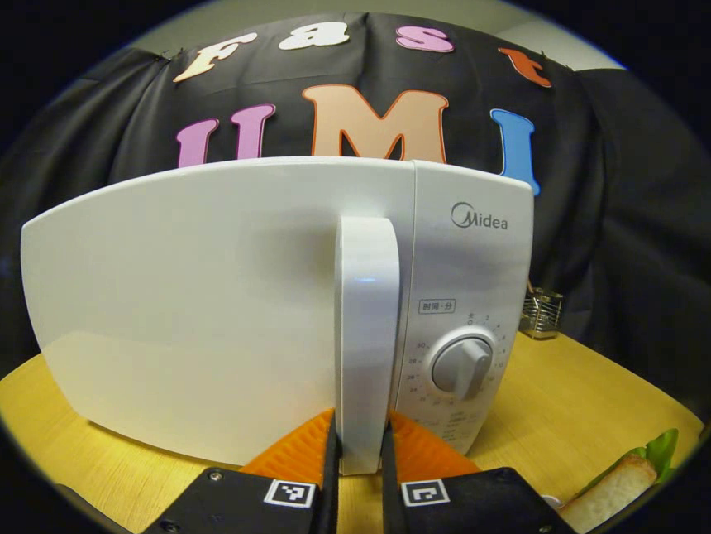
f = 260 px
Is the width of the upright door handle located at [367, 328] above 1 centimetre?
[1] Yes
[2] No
1
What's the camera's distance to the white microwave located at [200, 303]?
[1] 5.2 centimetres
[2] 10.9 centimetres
2
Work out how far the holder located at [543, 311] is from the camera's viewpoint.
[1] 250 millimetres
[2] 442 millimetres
2
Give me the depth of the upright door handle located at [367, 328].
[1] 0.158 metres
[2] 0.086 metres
2
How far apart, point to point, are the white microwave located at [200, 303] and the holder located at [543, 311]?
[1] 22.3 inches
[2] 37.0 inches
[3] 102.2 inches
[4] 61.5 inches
1
